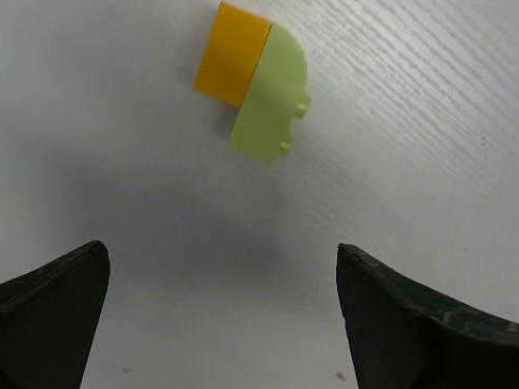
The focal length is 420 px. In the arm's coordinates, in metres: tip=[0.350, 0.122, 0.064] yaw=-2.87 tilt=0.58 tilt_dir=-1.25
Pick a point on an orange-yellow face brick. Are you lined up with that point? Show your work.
Orange-yellow face brick: pixel (239, 32)
Going straight down, the gripper lands at: (229, 207)
Gap right in the picture ~ 0.006 m
Gap up in the picture ~ 0.075 m
Picture right, in the arm's axes = (cos(yaw), sin(yaw)) = (cos(-2.87), sin(-2.87)) = (-0.963, -0.268)
Picture up, in the arm's axes = (-sin(yaw), cos(yaw)) = (0.268, -0.963)
Move = gap right * picture right + gap up * picture up = 0.006 * (-0.963, -0.268) + 0.075 * (0.268, -0.963) = (0.014, -0.074) m
Goal = tip + move = (0.350, 0.122) + (0.014, -0.074) = (0.364, 0.048) m
Distance to move = sqrt(0.014**2 + (-0.074)**2) = 0.075 m
Lined up (within 0.02 m)? 0.075 >= 0.02, so no
